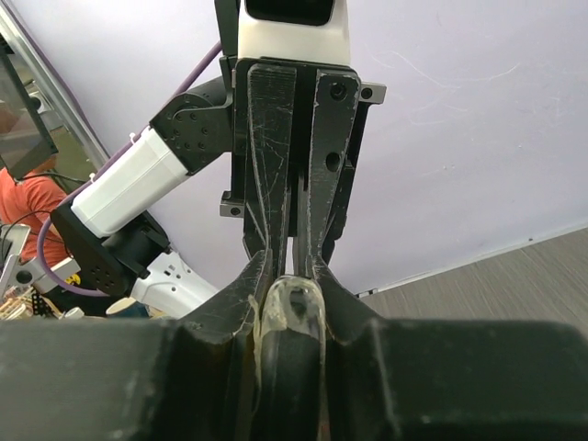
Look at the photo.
Q: Report the depth value at the spot at 148,222.
A: Estimated at 44.3 cm.
Q: delta depth the spot at 474,238 vs the spot at 18,113?
A: by 11.8 cm
Q: From where this photo was taken, how far away is the spot at 391,155?
A: About 65.8 cm.
Q: Along the viewing direction, how far away is the spot at 30,99?
A: Looks like 60.3 cm.
Q: Give the depth of the spot at 505,146 relative to the camera.
A: Roughly 63.6 cm from the viewpoint.
Q: How far does the spot at 570,118 lie from the point of view of this shot?
A: Its depth is about 60.8 cm.
Q: What is the Euclidean distance between the spot at 30,99 and the spot at 505,146?
A: 82.8 cm or so.
